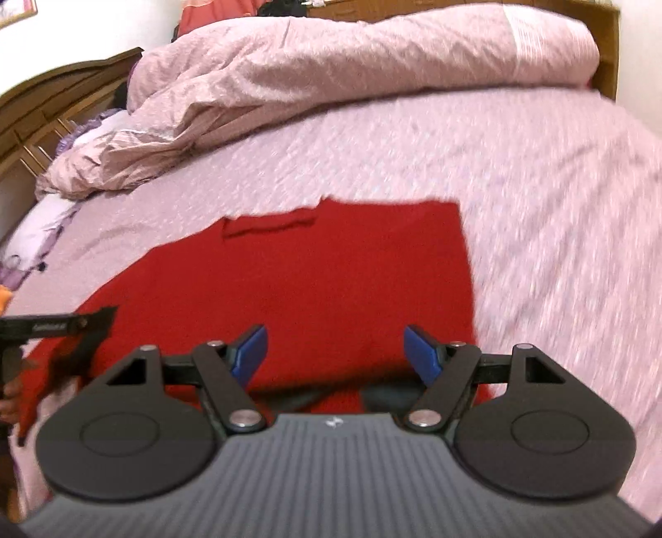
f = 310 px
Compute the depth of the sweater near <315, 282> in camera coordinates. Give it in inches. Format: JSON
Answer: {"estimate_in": 10.5}
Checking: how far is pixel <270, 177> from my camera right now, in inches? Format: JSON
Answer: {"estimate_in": 18.3}
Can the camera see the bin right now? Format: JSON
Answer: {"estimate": false}
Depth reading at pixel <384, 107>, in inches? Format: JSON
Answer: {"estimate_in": 21.7}
